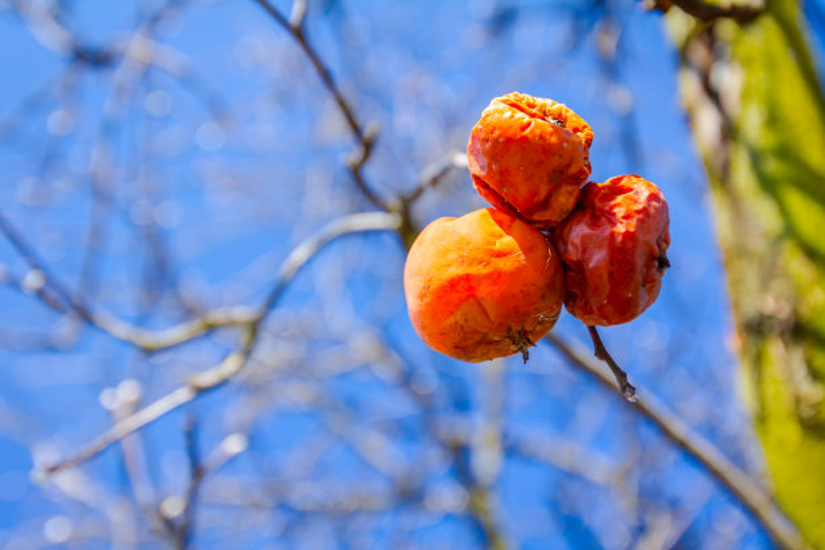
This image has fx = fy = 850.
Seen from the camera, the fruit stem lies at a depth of 0.286m.
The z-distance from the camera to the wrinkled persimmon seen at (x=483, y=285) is 0.303m.
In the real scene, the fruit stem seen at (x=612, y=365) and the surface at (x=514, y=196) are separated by 0.072m, point to point.
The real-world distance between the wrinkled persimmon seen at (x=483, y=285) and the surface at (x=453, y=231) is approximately 0.025m.
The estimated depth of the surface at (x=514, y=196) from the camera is 0.313m.
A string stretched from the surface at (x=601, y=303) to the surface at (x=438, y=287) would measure 0.058m.
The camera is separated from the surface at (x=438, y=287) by 0.310m.
